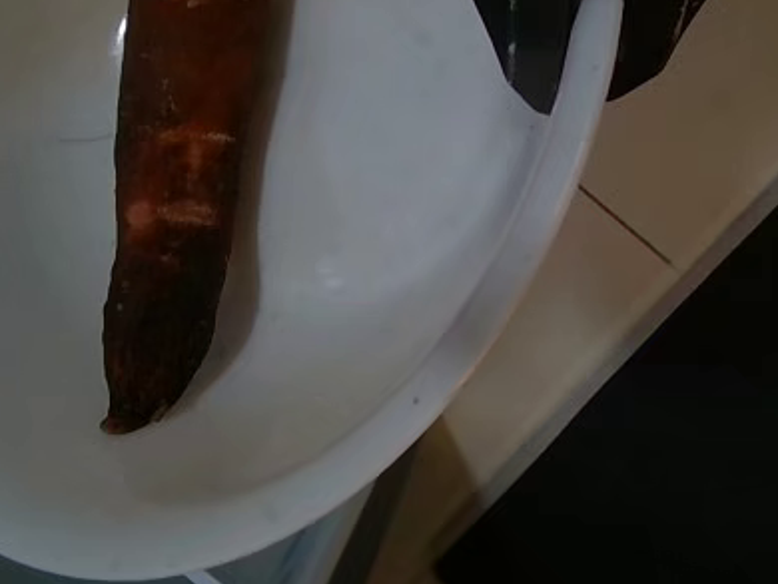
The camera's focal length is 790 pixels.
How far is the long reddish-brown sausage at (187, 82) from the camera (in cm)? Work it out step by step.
Actual span ≈ 2.3 cm
Endpoints: (122, 78), (255, 87)
Apparent span = √((255 − 122)² + (87 − 78)²) = 133 px
Depth = focal length × actual span / apparent span = 790 × 2.3 / 133 = 13.7 cm
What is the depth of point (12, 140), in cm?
16.1
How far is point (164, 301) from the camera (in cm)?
13.3
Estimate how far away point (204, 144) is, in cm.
13.6
